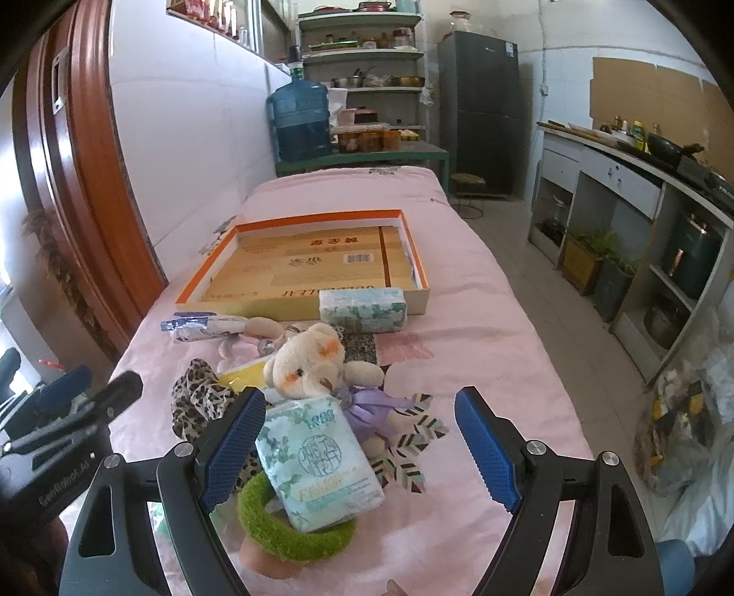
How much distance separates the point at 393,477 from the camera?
0.174m

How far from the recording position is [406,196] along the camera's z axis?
1.966ft

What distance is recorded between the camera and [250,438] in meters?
0.093

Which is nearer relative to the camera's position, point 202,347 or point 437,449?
point 437,449

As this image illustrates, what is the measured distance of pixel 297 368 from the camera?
0.184 m

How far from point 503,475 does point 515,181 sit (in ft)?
8.716

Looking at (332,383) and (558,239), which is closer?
(332,383)

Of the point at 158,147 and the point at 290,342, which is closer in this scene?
the point at 290,342

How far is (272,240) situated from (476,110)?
7.019 feet

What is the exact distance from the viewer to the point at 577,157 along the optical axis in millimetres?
879

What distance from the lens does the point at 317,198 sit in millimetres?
625

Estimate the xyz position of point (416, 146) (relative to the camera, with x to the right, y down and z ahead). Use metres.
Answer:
(0.288, -0.867, 1.265)

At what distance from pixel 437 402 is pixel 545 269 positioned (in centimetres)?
144.8

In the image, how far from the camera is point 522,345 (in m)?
0.254

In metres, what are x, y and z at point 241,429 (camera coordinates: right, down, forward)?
(-0.042, 0.040, 0.087)

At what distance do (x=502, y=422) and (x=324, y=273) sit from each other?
0.305 meters

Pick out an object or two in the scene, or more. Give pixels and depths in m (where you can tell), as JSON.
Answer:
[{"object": "cream teddy bear", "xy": [310, 362], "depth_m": 0.183}, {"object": "water jug", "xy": [301, 119]}, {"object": "floral tissue pack", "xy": [321, 454], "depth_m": 0.147}, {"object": "empty orange-rimmed box", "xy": [317, 266], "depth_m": 0.371}, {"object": "green fuzzy ring", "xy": [271, 527]}, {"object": "leopard scrunchie", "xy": [197, 390], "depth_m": 0.178}]

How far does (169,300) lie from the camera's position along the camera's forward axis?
357 millimetres
